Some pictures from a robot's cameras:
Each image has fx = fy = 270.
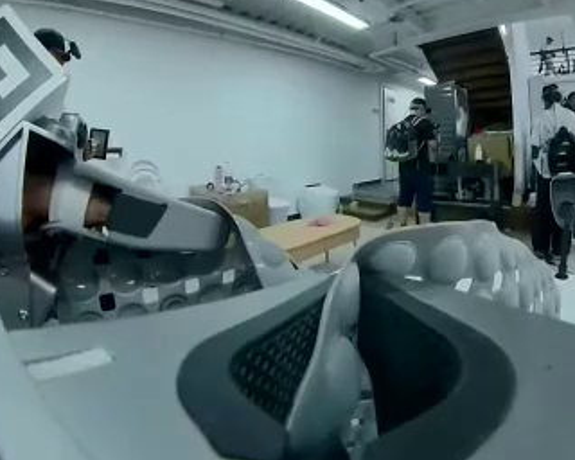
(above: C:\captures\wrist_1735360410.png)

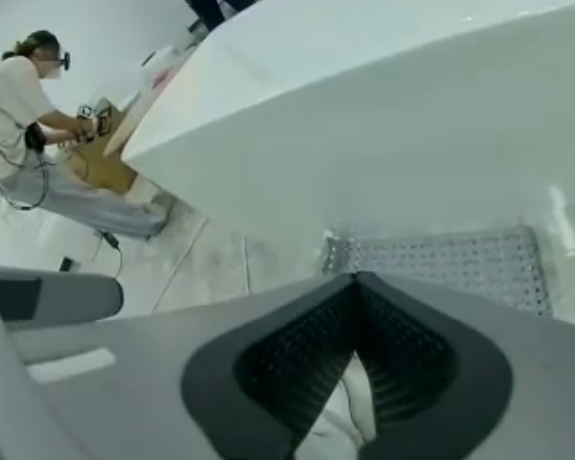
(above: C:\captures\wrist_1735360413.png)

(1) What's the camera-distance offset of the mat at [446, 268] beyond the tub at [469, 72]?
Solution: 0.40 metres
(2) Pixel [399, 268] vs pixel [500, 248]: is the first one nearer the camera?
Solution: Nope
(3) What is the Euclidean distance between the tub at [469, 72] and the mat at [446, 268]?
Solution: 0.53 metres
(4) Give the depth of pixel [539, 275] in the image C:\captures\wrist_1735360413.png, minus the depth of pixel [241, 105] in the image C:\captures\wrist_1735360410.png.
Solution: -2.54 metres
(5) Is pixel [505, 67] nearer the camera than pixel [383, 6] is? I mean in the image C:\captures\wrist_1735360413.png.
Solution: Yep
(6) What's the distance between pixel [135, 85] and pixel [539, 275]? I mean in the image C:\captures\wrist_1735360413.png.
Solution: 3.79 metres
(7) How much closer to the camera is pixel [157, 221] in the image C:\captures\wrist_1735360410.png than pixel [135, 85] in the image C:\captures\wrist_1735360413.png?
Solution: 2.69 metres
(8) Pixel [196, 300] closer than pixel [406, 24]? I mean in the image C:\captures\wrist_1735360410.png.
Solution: Yep
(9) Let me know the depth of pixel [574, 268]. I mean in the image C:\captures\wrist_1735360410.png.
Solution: 1.50 metres
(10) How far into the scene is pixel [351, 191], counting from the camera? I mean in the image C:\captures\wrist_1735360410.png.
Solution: 4.38 metres
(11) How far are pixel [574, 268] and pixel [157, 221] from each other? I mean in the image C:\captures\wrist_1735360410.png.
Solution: 2.70 metres
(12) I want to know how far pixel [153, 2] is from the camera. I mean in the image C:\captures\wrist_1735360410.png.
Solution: 1.83 metres
